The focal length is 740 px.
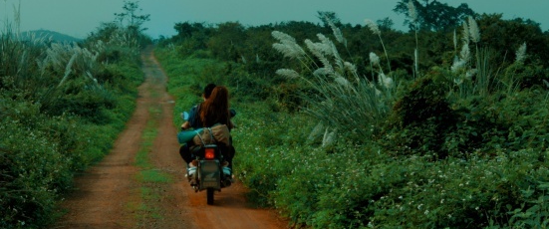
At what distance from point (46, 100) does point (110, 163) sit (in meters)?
3.84

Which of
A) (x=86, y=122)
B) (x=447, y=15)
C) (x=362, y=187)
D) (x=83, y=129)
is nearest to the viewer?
(x=362, y=187)

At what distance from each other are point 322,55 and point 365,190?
4.67 metres

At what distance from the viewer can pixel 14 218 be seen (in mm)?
7883

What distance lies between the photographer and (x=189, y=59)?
50921 mm

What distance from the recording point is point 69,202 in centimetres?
979

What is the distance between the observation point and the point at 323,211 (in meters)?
7.85

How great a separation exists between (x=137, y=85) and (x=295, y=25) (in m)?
22.4

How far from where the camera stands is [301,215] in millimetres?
8469

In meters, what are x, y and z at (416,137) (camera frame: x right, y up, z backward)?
(1.94, -0.32, -10.12)

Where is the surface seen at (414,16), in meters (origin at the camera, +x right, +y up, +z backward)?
(2.37, 1.65, -12.52)

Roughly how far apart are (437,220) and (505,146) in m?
3.57

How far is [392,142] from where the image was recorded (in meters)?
10.1

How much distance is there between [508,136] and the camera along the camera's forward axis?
9601 millimetres

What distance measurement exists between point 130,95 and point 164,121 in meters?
8.49

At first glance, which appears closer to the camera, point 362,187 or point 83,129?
point 362,187

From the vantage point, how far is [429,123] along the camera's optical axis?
1014cm

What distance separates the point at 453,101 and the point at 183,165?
535 cm

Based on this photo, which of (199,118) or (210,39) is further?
(210,39)

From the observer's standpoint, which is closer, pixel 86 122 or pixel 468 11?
pixel 86 122

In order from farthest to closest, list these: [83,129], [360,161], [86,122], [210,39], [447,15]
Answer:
[210,39]
[447,15]
[86,122]
[83,129]
[360,161]

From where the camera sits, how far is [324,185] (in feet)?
27.6

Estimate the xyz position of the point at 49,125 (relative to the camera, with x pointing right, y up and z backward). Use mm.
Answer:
(-4254, -217, -13967)
